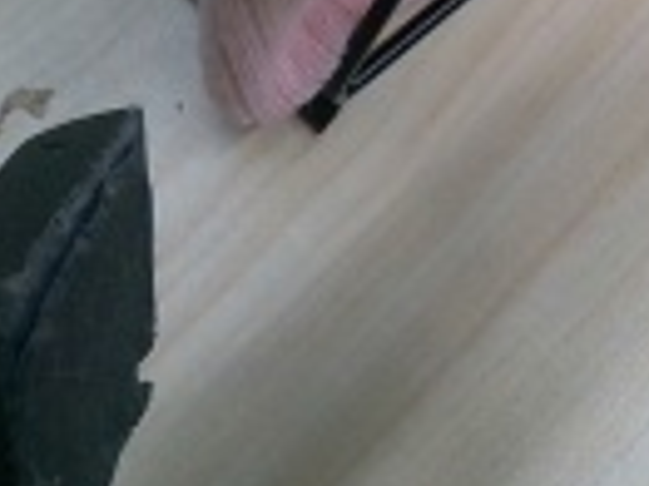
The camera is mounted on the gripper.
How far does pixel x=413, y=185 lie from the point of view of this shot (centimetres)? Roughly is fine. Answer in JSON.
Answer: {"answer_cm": 17}
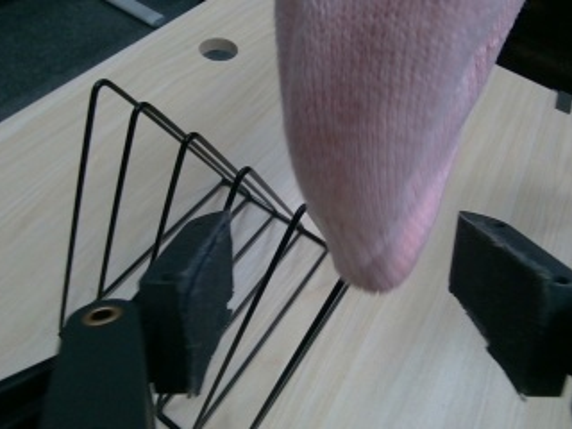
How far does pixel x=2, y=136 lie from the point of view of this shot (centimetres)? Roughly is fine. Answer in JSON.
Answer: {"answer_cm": 40}
